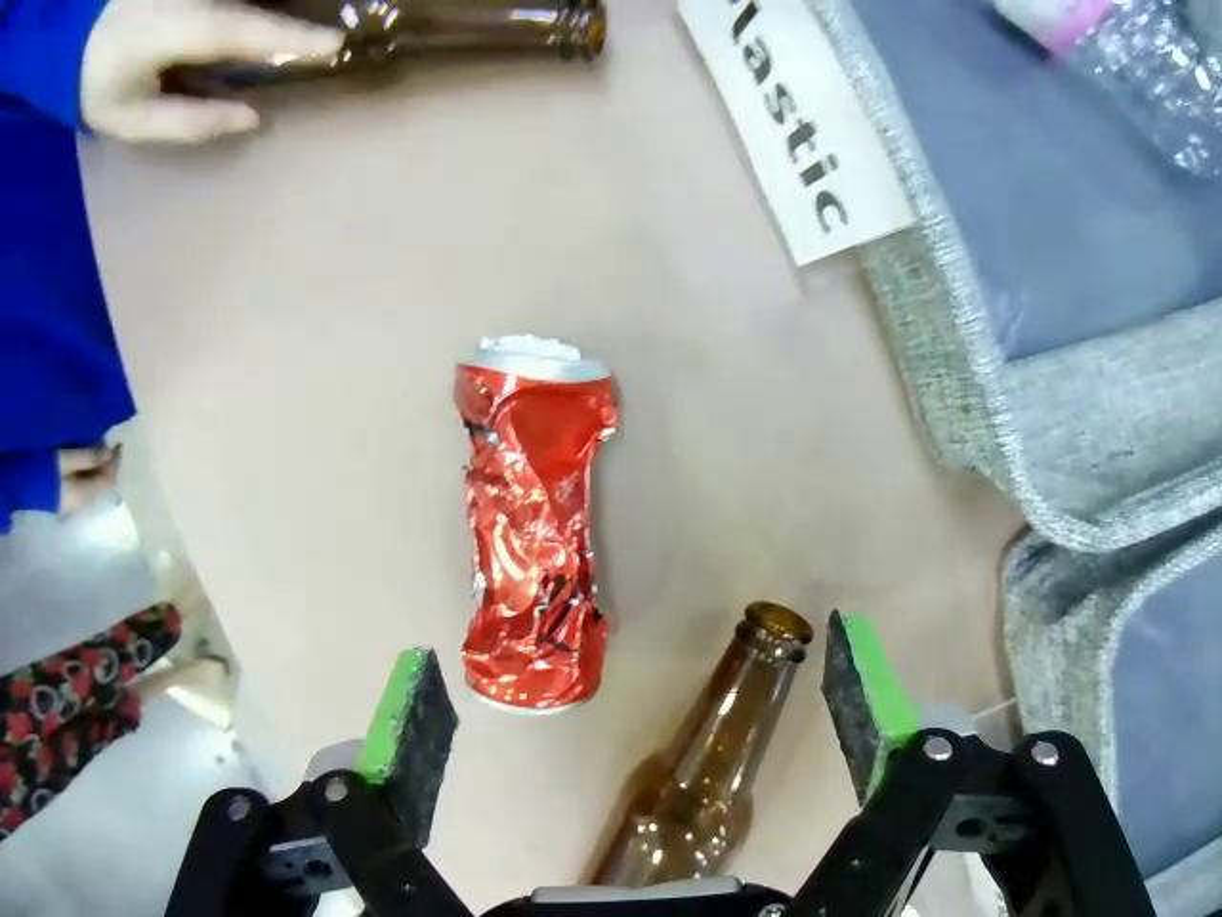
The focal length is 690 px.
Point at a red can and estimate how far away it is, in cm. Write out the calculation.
Pixel: (535, 553)
Opposite edges: (537, 339), (537, 709)
Apparent size = 709 - 339 = 370 px
True size: about 12.6 cm
Distance from the camera = focal length * true size / apparent size = 690 * 12.6 / 370 = 23.5 cm
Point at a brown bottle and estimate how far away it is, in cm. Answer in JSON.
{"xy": [697, 791], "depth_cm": 23.2}
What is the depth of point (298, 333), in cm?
27.0
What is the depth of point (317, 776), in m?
0.100
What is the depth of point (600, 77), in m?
0.232
